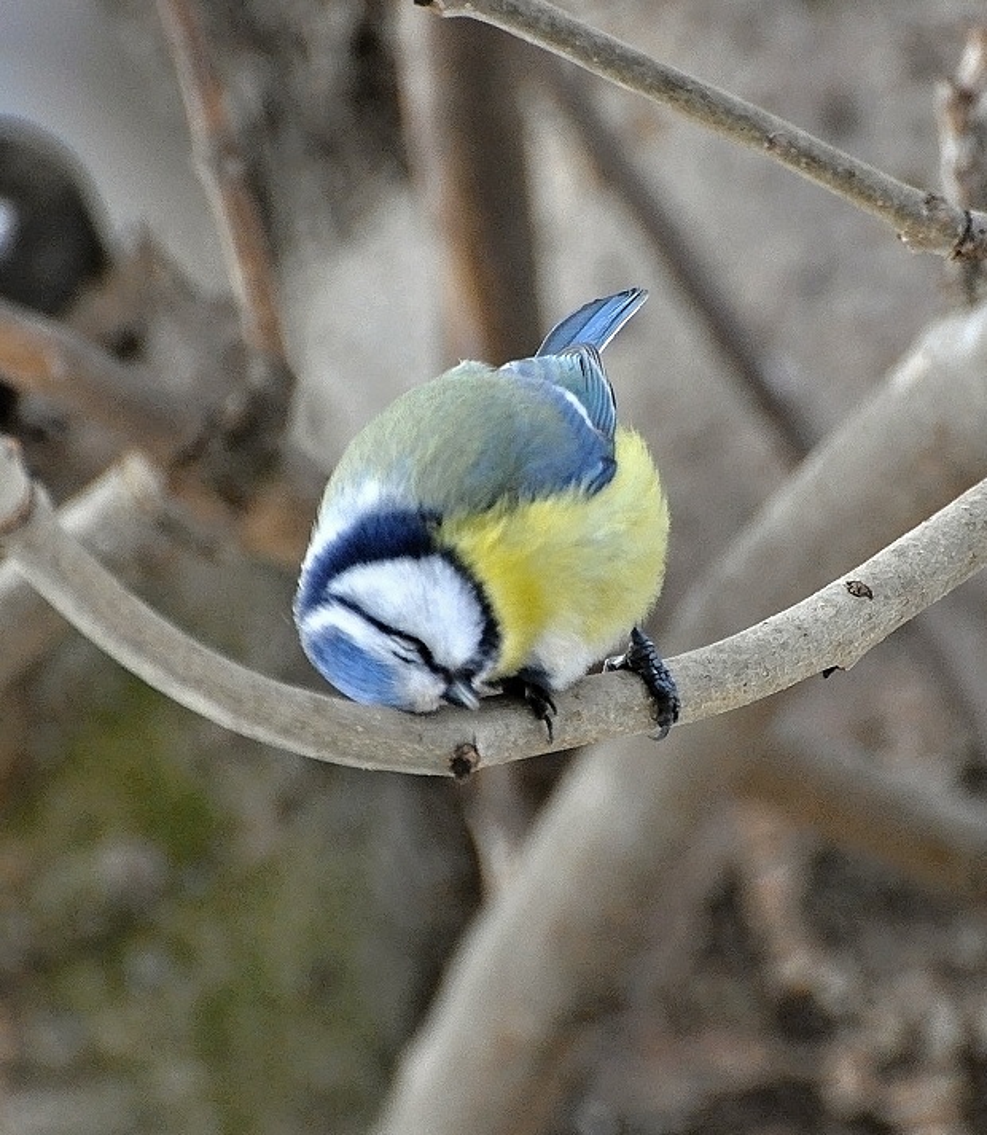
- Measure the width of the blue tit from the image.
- 2.8 inches.
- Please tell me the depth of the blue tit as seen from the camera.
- 14.6 inches.
